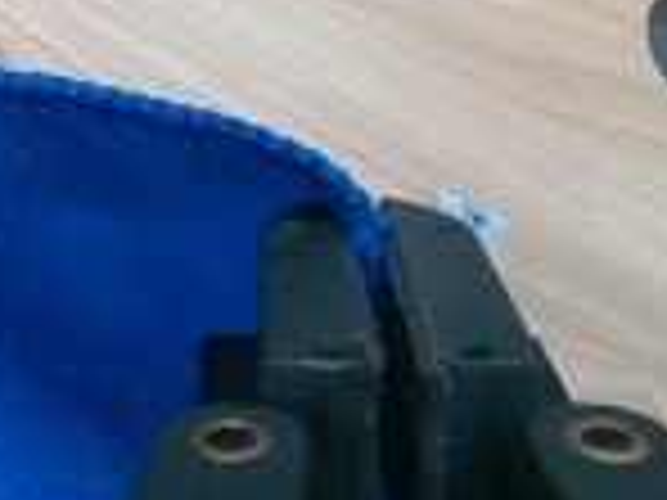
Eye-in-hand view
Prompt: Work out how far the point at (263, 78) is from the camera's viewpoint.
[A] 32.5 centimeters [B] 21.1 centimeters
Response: B

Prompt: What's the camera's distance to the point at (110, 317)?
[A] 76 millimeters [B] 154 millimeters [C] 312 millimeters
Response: B

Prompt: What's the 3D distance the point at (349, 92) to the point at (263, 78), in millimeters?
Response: 19 millimeters

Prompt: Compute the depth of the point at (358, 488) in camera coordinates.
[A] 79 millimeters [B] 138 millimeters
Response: A

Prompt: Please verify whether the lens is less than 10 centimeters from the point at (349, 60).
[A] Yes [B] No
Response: B

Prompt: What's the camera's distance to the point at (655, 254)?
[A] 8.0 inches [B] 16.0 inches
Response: A

